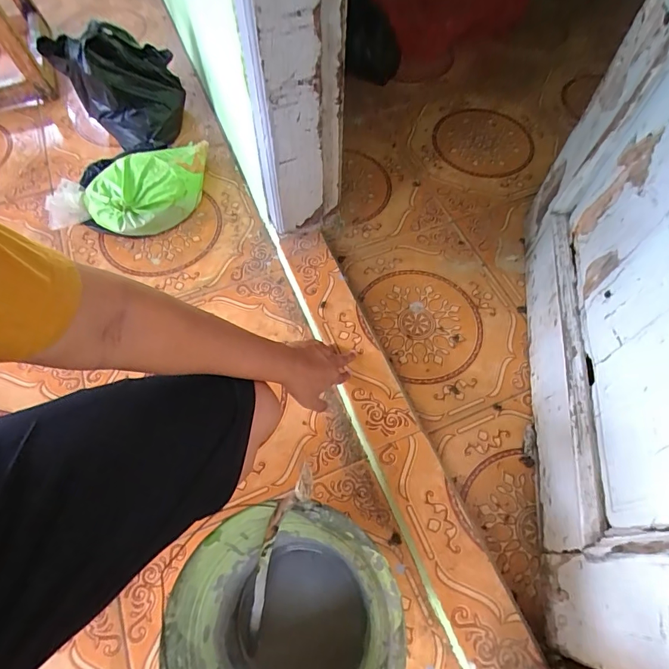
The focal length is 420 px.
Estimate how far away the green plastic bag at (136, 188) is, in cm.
89.4
